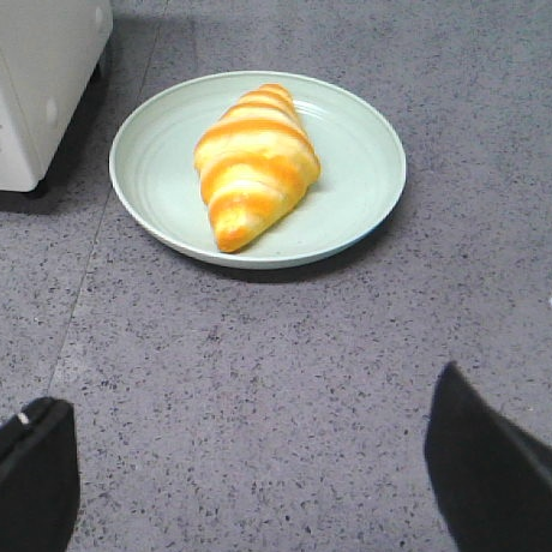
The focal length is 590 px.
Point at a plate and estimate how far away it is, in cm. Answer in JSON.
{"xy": [358, 189], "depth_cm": 40.5}
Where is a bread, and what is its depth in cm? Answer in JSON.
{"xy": [257, 165], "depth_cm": 36.4}
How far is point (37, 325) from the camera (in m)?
0.340
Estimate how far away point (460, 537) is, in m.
0.101
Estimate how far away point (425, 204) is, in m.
0.405
